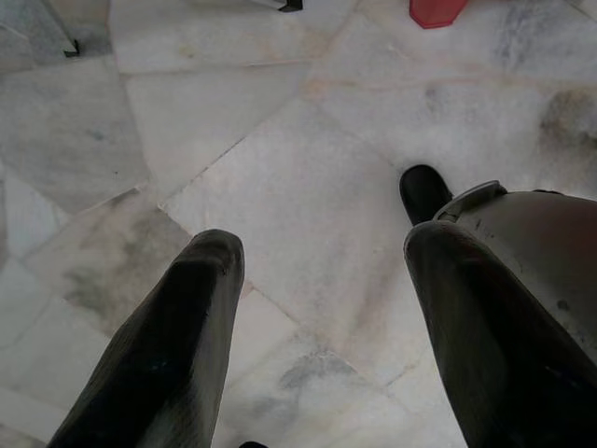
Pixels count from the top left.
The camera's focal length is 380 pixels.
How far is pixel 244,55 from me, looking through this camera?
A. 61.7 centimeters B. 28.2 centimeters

A

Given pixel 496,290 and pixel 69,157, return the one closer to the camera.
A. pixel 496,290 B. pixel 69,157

A

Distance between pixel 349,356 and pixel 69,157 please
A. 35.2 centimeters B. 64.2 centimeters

B

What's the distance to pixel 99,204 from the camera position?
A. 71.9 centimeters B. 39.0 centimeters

A

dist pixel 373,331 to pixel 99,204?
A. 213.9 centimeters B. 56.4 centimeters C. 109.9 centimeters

B

